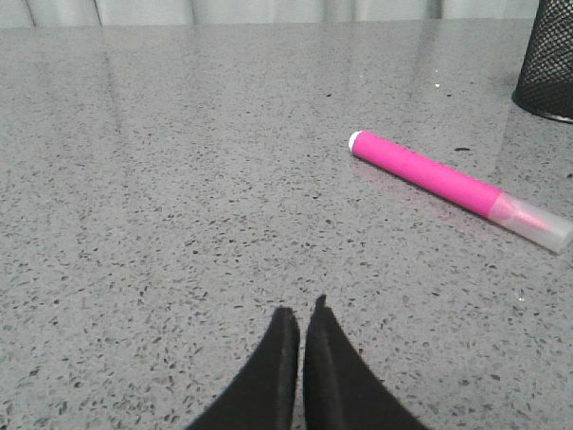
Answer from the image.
**Question:** Looking at this frame, how far are the fingertips from the pen at <547, 229>? Roughly is fine. Write numbers in words.
**Answer:** sixteen centimetres

